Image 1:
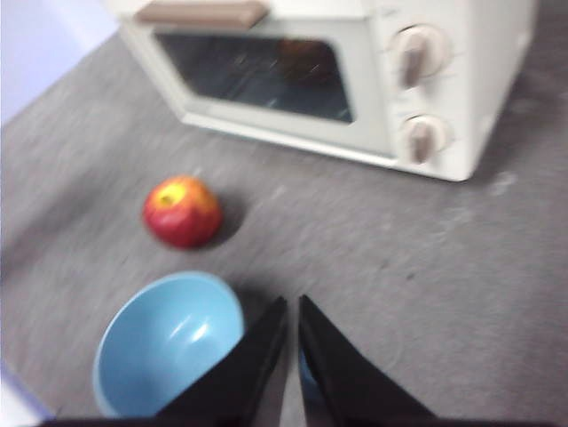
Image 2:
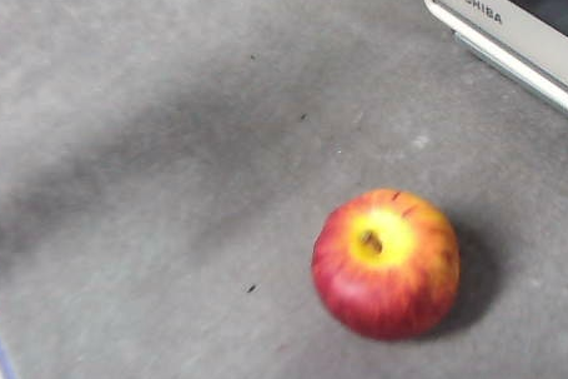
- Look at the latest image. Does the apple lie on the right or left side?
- right
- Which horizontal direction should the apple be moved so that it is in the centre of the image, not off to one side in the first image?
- right
